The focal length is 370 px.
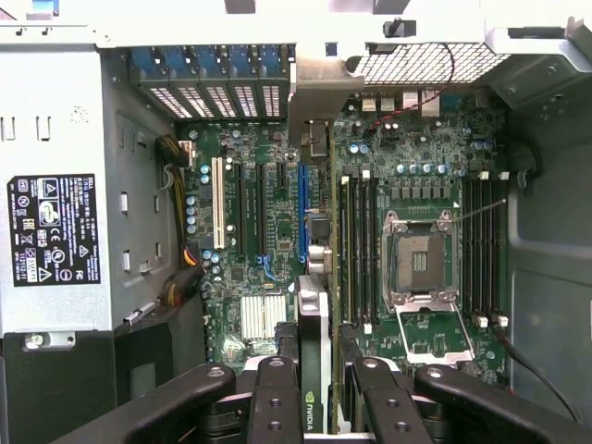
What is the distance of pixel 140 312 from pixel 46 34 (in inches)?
6.97

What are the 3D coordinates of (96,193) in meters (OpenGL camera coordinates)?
(-0.115, 0.019, -0.210)

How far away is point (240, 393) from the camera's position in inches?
3.84

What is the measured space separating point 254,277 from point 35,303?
18.5cm

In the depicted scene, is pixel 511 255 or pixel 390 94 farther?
pixel 511 255

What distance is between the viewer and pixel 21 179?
0.684 feet

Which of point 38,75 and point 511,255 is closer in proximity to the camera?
point 38,75

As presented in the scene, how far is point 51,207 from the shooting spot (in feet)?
0.687

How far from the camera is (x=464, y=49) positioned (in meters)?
0.235

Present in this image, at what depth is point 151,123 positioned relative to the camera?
0.944 ft

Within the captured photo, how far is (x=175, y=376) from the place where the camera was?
0.825 feet

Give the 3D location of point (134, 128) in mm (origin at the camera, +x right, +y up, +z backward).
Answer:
(-113, 70, -255)

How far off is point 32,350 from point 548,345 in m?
0.391

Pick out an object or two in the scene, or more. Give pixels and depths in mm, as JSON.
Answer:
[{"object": "green motherboard", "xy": [269, 232], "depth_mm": 357}, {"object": "empty processor socket", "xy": [418, 260], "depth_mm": 362}]

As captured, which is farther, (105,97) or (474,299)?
(474,299)

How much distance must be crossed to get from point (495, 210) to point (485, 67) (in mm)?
142

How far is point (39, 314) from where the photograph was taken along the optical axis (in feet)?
0.692

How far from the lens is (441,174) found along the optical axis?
360mm
